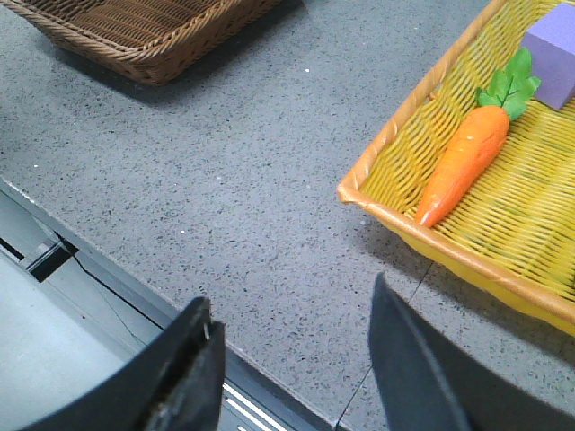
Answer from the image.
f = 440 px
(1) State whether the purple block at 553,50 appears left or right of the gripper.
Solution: right
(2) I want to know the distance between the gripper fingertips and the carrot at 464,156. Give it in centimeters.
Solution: 28.3 centimetres
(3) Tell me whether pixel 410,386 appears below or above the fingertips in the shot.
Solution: below
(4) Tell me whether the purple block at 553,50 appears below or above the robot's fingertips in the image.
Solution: above
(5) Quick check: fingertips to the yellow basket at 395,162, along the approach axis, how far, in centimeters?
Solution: 23.1 centimetres
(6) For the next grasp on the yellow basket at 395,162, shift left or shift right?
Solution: right
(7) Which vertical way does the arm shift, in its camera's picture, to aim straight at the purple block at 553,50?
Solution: up
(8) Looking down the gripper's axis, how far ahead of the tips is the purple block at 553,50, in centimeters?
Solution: 31.3 centimetres
